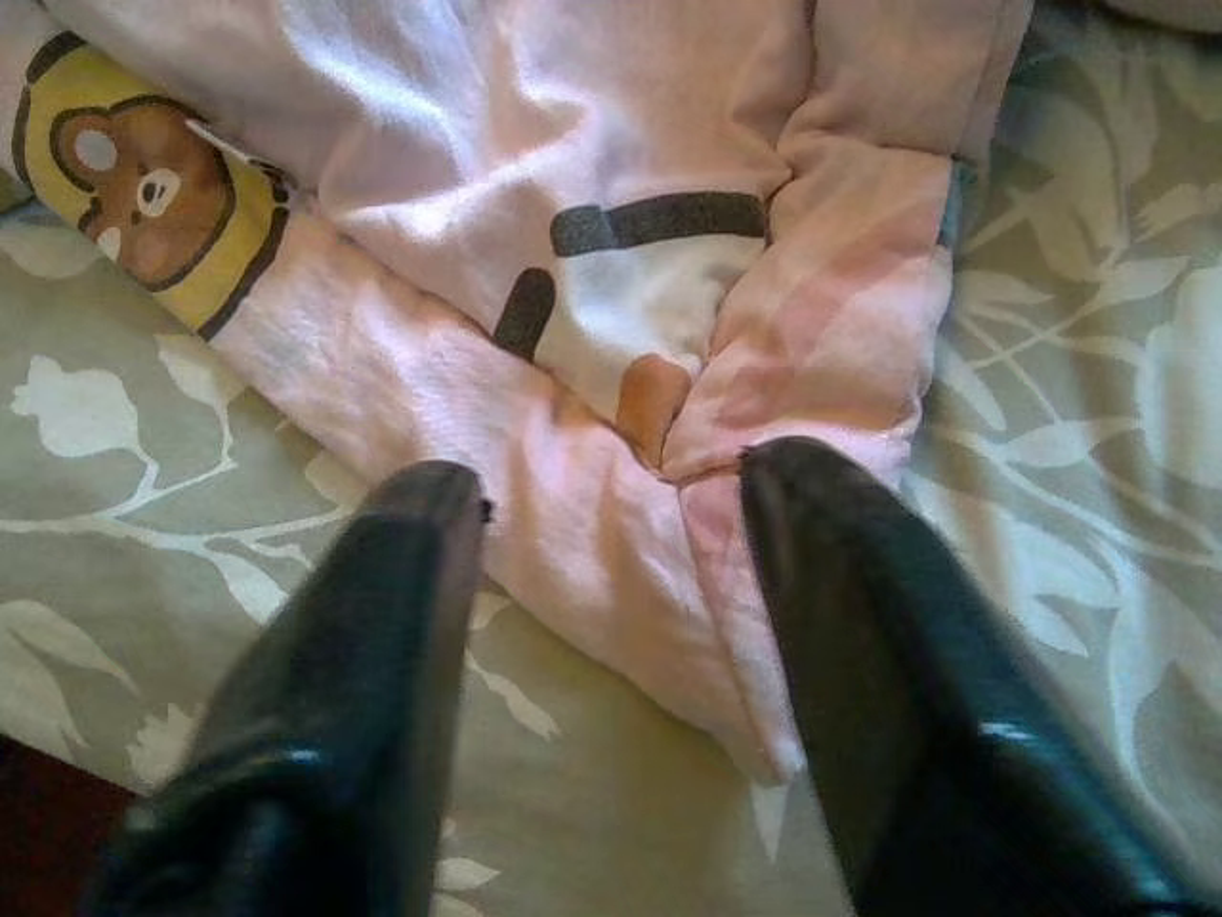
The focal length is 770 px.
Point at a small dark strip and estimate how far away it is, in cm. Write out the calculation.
Location: (583, 230)
Edge pixels: (550, 232), (765, 211)
Size in pixels = √((765 − 550)² + (232 − 211)²) = 216 px
Actual size ≈ 5.0 cm
Distance from the camera = focal length × actual size ÷ size in pixels = 770 × 5.0 ÷ 216 = 17.8 cm
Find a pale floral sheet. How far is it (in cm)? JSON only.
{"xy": [167, 505], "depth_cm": 19.2}
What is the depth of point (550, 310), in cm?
17.6
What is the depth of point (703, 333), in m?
0.171
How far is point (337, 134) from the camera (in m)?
0.180
